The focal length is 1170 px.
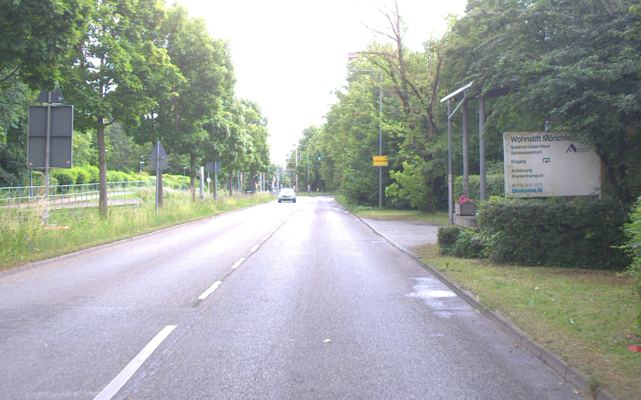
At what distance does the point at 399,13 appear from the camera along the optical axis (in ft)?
180

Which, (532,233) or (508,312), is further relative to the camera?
(532,233)

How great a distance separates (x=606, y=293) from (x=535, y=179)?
7.31m

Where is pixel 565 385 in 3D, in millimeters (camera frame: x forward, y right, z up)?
(9215, 1927, -1450)

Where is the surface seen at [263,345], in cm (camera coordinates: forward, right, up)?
(1158, -57, -143)

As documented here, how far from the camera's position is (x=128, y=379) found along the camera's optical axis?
31.0ft

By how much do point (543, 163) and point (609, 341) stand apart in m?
11.9

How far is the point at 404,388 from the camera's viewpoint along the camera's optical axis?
9.12 metres

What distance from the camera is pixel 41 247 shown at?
934 inches

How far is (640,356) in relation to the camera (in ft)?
32.0

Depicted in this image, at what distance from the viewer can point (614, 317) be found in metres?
12.7

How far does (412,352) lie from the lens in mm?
11218

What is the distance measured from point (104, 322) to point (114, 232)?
19.0 m

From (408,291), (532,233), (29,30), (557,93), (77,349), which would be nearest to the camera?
(77,349)

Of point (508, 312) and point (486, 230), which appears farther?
point (486, 230)

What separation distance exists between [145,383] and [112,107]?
2822 centimetres

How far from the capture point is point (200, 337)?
476 inches

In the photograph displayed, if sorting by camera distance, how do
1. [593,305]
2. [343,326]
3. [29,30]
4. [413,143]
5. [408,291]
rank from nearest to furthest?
1. [343,326]
2. [593,305]
3. [408,291]
4. [29,30]
5. [413,143]

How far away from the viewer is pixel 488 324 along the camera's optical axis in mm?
13286

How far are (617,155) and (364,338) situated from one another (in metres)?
10.8

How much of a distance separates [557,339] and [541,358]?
0.47 meters

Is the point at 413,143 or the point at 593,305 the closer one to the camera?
the point at 593,305

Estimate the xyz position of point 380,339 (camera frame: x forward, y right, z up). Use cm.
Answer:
(1193, 61, -141)
